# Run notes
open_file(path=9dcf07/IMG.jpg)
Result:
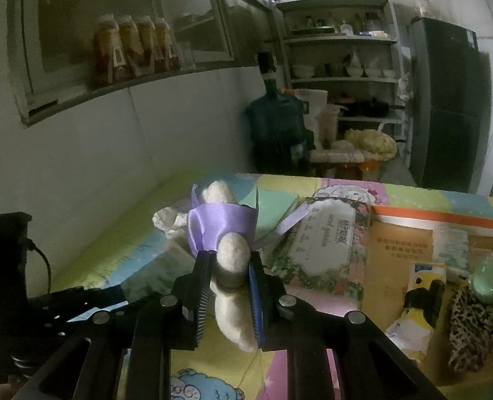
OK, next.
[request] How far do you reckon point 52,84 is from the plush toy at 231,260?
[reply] 50.4cm
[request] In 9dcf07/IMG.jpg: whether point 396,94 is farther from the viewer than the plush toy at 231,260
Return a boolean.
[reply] true
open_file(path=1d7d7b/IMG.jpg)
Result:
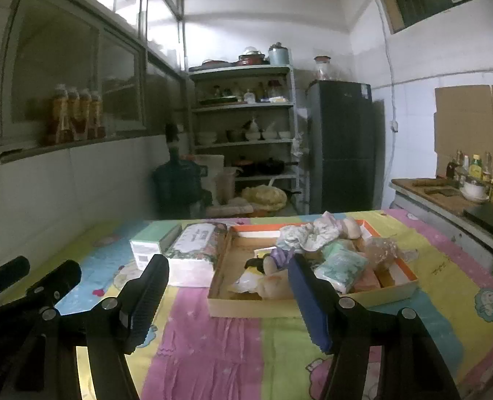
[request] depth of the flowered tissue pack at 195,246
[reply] 34.0cm
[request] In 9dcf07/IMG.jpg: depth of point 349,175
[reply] 91.7cm
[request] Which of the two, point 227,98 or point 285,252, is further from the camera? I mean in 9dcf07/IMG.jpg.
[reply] point 227,98
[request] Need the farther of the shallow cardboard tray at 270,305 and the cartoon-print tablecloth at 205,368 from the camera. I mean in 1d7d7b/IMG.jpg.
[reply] the shallow cardboard tray
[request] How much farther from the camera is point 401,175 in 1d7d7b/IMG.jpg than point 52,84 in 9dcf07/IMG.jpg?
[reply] 141.7cm
